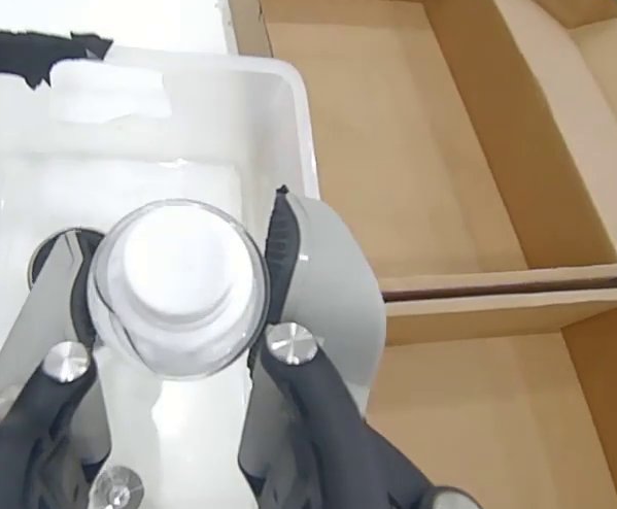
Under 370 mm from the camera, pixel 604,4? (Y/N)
N
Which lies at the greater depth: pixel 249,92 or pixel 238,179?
pixel 238,179
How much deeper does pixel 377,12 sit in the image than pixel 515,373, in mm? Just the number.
102
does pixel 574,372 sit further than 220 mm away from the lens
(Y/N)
Y
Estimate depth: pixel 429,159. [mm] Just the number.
428
